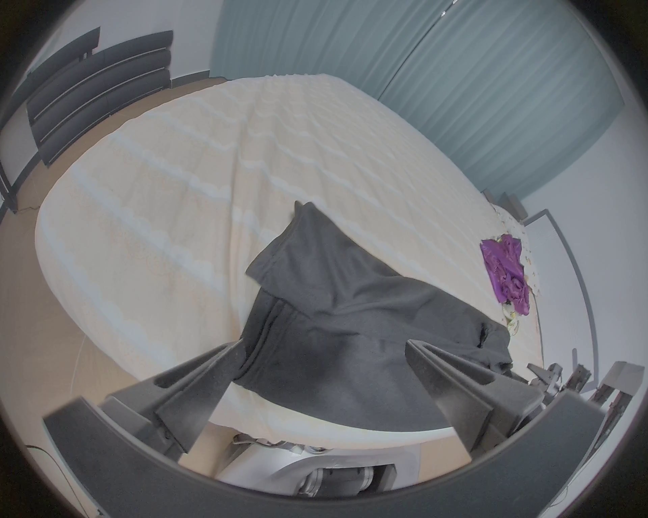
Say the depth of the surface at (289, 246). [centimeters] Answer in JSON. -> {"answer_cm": 17.5}
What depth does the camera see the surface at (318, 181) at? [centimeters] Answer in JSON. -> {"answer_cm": 23.9}
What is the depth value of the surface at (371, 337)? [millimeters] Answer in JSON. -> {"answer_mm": 171}
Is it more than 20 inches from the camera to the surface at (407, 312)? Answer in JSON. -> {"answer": false}
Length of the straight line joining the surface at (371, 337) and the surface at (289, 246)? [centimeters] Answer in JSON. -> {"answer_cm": 12.7}
